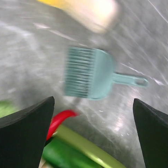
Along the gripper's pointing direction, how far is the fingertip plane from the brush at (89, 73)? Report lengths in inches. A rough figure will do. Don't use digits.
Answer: six inches
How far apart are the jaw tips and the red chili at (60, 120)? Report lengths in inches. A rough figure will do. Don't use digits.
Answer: five inches
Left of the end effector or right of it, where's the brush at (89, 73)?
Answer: left
